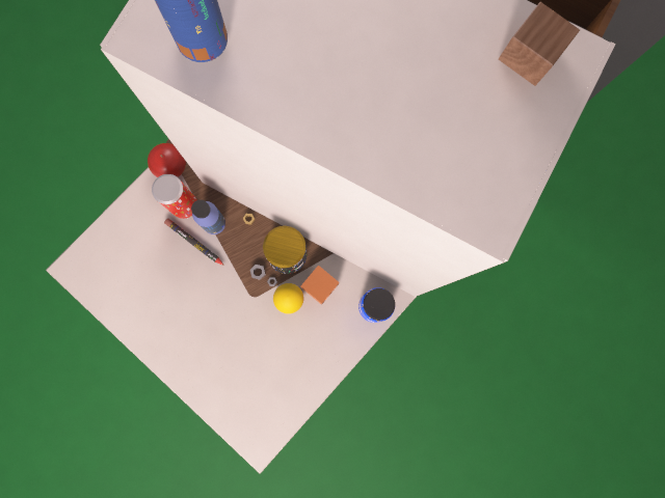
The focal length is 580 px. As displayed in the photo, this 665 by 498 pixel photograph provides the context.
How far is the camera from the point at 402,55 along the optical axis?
0.609 m

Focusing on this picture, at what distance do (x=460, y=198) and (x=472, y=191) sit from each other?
14mm

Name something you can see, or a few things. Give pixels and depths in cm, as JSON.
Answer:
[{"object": "cube", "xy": [538, 44], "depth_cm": 56.3}, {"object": "can", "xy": [285, 249], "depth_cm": 100.6}, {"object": "ball", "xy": [288, 298], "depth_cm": 104.8}]

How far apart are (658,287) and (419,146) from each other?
68.80 inches

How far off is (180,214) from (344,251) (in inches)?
12.30

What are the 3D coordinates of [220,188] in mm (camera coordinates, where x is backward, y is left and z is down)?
(-1080, 207, -112)

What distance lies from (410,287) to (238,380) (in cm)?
36.1

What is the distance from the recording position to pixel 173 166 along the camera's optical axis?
107.7cm

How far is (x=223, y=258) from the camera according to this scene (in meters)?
1.112

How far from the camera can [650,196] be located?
6.687ft

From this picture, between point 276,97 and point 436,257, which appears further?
point 436,257

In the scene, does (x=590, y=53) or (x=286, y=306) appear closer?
(x=590, y=53)

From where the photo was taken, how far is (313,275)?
1.062 m

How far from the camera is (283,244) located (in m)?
1.008

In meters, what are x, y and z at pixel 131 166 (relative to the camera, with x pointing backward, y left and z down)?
(-2.008, 0.691, -0.284)

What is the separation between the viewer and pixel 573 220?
6.623 feet

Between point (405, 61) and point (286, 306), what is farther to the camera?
point (286, 306)

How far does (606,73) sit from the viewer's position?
1.202 meters
